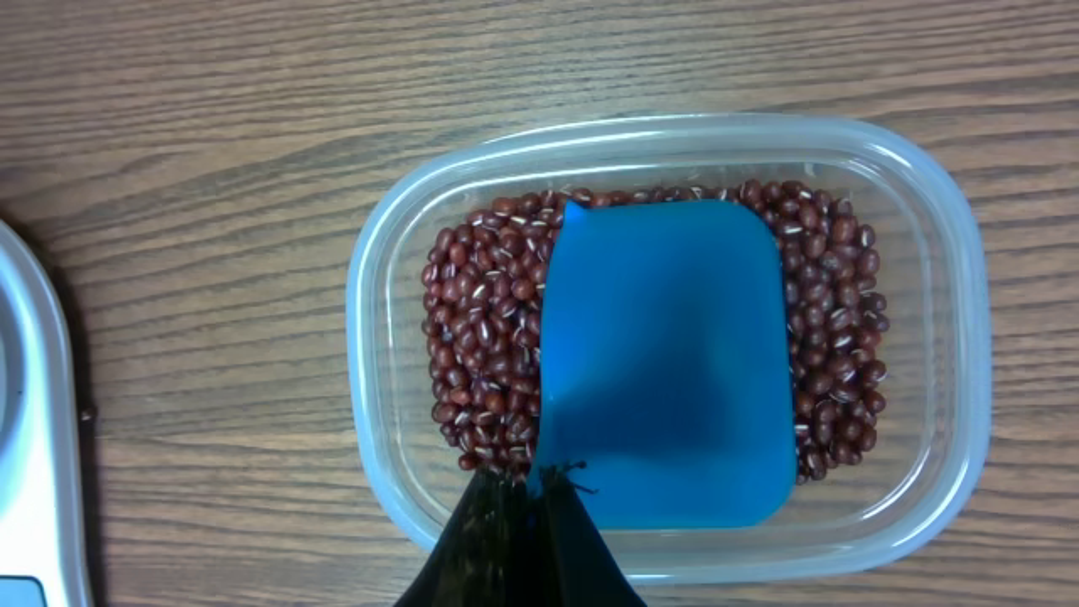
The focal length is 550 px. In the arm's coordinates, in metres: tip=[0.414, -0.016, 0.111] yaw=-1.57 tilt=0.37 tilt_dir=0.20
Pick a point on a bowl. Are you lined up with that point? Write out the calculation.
Bowl: pixel (826, 537)
Going straight down, the gripper lands at: (560, 370)
Error right in the picture ≈ 0.073 m
Error up in the picture ≈ -0.030 m
Picture right, in the arm's axes = (cos(yaw), sin(yaw)) = (cos(-1.57), sin(-1.57)) = (0.001, -1.000)
Picture up, in the arm's axes = (-sin(yaw), cos(yaw)) = (1.000, 0.001)
Move = error right × picture right + error up × picture up = 0.073 × (0.001, -1.000) + (-0.030) × (1.000, 0.001) = (-0.030, -0.073) m
Goal = tip + move = (0.414, -0.016) + (-0.030, -0.073) = (0.384, -0.089) m
Distance to move = √((-0.030)² + (-0.073)²) = 0.079 m
Lined up (within 0.02 m)? 0.079 ≥ 0.02, so no
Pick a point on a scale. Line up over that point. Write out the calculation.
Scale: pixel (42, 550)
Going straight down, the gripper lands at: (560, 370)
Error right in the picture ≈ -0.204 m
Error up in the picture ≈ -0.073 m
Picture right, in the arm's axes = (cos(yaw), sin(yaw)) = (cos(-1.57), sin(-1.57)) = (0.001, -1.000)
Picture up, in the arm's axes = (-sin(yaw), cos(yaw)) = (1.000, 0.001)
Move = error right × picture right + error up × picture up = -0.204 × (0.001, -1.000) + (-0.073) × (1.000, 0.001) = (-0.073, 0.204) m
Goal = tip + move = (0.414, -0.016) + (-0.073, 0.204) = (0.341, 0.188) m
Distance to move = √((-0.073)² + 0.204²) = 0.217 m
Lined up before moving (within 0.02 m)? 0.217 ≥ 0.02, so no
